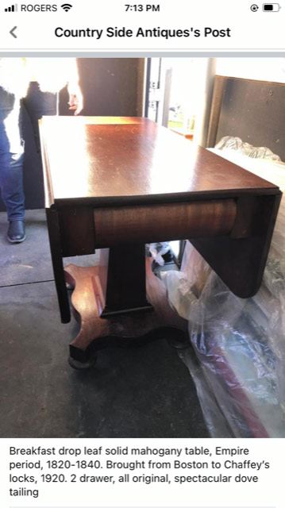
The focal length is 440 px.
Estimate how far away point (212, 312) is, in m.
1.551
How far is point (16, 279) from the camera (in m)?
2.064
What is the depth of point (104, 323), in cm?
160.0
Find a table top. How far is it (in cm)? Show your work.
Pixel: (132, 164)
Endpoints: (42, 152), (275, 186)
Size in the image = √((275 - 42)² + (186 - 152)²) = 235 px
Real size ≈ 64.6 cm
Distance from the camera = focal length · real size / size in the image = 440 · 64.6 / 235 = 121.0 cm
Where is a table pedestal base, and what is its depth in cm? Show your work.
Pixel: (118, 319)
Endpoints: (72, 305), (185, 322)
Size in the image = √((185 - 72)² + (322 - 305)²) = 114 px
Real size ≈ 41.9 cm
Distance from the camera = focal length · real size / size in the image = 440 · 41.9 / 114 = 161.7 cm
